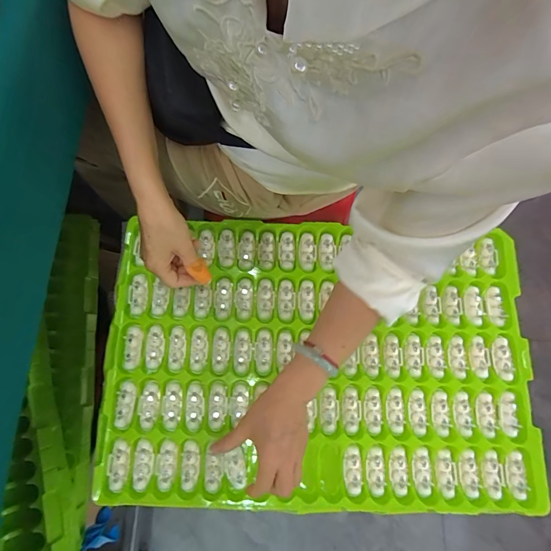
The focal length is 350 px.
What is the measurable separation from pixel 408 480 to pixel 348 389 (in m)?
0.139

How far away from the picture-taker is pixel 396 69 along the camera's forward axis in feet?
0.680

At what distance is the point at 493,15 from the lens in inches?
6.62

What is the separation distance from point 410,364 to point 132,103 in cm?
48.0

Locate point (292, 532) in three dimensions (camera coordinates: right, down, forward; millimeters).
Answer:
(45, 682, 929)

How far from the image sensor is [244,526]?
0.922 m

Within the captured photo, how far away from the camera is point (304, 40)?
7.28 inches

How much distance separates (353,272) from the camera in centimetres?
40.1

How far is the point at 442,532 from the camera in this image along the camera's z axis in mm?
968

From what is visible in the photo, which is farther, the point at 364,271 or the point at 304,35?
the point at 364,271

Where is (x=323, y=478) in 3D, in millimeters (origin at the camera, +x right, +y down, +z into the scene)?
(64, 273, 474)

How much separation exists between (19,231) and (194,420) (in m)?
0.316

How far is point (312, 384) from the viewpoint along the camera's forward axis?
406 millimetres

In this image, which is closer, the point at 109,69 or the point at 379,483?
the point at 109,69

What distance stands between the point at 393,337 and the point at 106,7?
502 mm

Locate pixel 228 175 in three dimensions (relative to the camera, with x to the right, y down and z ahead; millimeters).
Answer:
(-62, -130, 462)

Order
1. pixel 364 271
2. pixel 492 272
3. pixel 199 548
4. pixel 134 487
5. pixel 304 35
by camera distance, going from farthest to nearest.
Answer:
1. pixel 199 548
2. pixel 492 272
3. pixel 134 487
4. pixel 364 271
5. pixel 304 35

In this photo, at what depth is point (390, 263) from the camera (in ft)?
1.256

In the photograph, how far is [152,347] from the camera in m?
0.502

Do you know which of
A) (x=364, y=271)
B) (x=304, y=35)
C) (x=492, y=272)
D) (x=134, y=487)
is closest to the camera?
(x=304, y=35)

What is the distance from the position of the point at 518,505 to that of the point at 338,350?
325 mm

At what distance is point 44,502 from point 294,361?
1.331ft

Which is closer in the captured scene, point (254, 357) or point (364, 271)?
point (364, 271)
